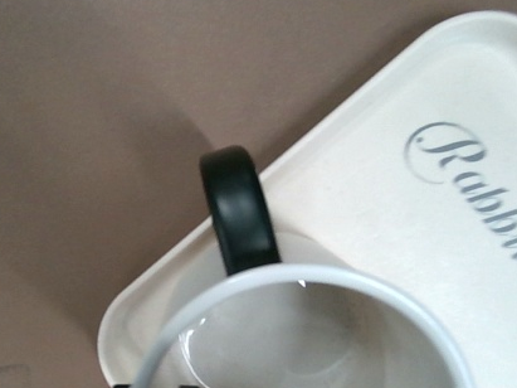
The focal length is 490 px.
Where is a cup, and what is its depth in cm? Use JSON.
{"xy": [315, 359], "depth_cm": 20.8}
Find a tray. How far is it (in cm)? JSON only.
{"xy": [440, 180], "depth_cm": 19.6}
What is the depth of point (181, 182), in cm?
20.6
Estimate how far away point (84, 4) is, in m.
0.195
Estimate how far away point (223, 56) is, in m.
0.196
